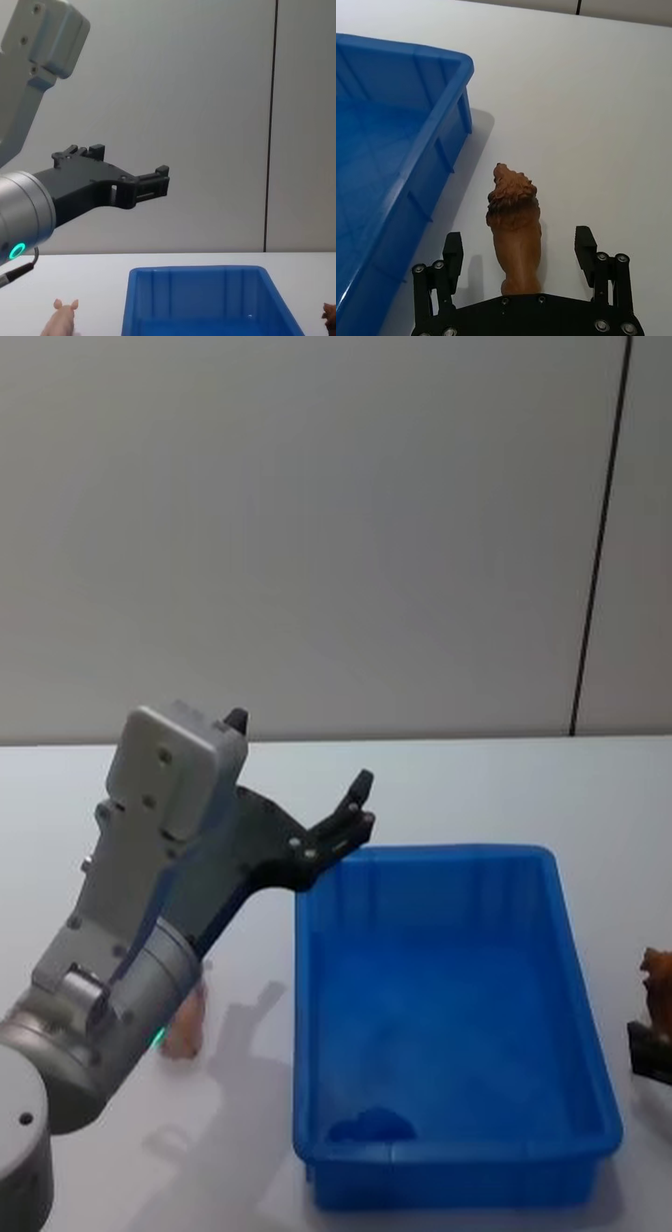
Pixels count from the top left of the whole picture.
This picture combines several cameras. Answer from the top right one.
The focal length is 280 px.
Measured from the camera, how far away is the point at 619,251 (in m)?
0.20

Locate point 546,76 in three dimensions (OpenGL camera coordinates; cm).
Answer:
(4.9, 10.5, -31.4)

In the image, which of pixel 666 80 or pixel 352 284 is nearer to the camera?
pixel 352 284

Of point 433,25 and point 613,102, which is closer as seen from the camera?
point 613,102

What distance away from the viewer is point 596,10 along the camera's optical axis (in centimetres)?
37.8

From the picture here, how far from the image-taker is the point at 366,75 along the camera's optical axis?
0.863 feet

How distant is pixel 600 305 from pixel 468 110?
0.19 metres

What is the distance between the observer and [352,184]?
24.0 centimetres

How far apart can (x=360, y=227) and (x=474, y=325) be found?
0.509 feet

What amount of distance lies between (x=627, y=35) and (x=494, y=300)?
14.41 inches

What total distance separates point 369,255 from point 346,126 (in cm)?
18.4

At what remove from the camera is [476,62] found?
0.33 meters

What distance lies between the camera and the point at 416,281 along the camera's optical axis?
0.14m

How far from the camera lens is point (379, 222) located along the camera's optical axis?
148mm

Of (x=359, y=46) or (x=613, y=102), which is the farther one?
(x=613, y=102)

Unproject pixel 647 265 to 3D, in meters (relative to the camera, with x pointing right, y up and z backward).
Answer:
(0.105, -0.071, -0.197)

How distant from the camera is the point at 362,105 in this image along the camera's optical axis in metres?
0.29

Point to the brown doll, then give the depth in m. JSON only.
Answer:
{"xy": [513, 210], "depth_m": 0.157}
